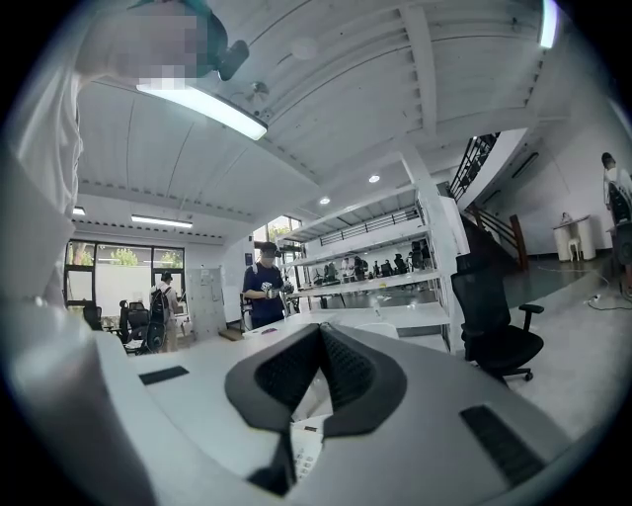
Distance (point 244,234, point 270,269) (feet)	9.6
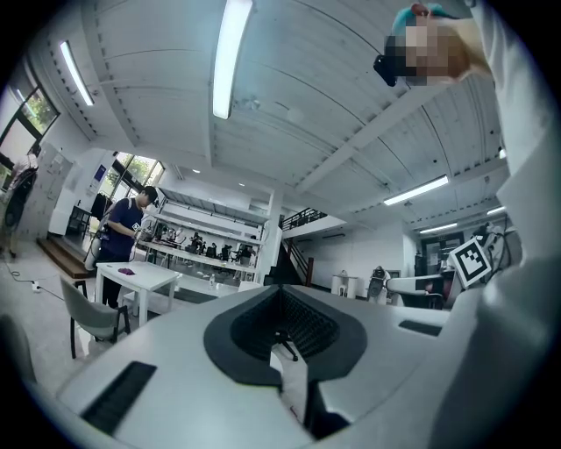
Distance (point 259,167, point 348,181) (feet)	5.9
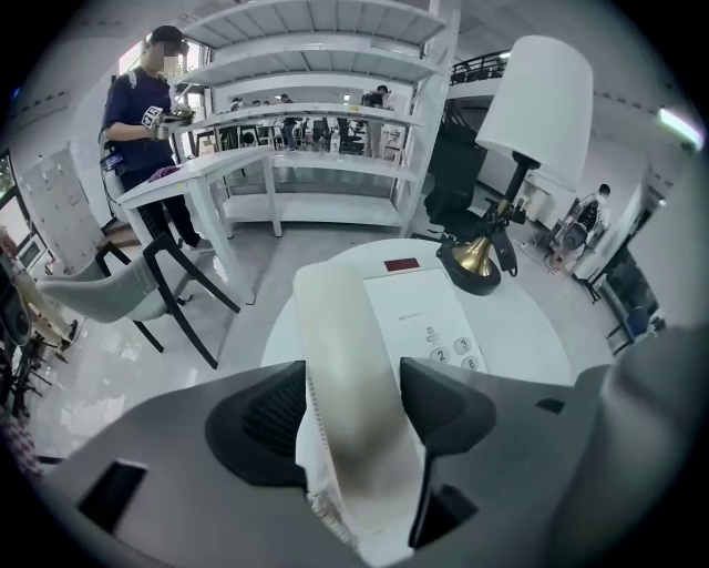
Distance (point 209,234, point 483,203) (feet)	13.5
